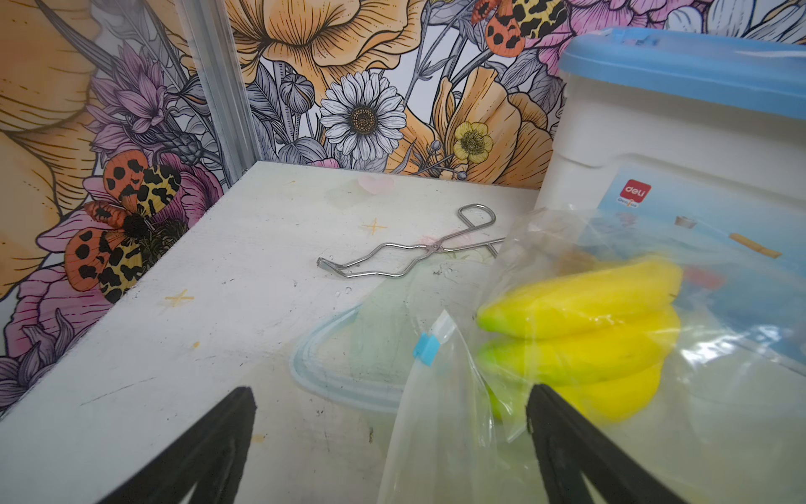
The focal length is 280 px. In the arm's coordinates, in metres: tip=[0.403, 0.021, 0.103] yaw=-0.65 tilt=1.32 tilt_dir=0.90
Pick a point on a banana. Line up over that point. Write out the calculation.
Banana: pixel (577, 303)
Going straight down, the gripper lands at: (385, 477)
Offset right in the picture ≈ 0.112 m
Offset up in the picture ≈ 0.065 m
Picture right, in the arm's axes = (cos(yaw), sin(yaw)) = (cos(-0.65), sin(-0.65)) = (0.796, -0.605)
Picture up, in the arm's axes = (-sin(yaw), cos(yaw)) = (0.605, 0.796)
Move = offset right × picture right + offset up × picture up = 0.112 × (0.796, -0.605) + 0.065 × (0.605, 0.796) = (0.128, -0.016) m
Target = tip + move = (0.403, 0.021) + (0.128, -0.016) = (0.531, 0.005) m
Length of the move = √(0.128² + (-0.016)²) = 0.129 m
Lined up before the move (within 0.02 m)? 0.129 ≥ 0.02, so no
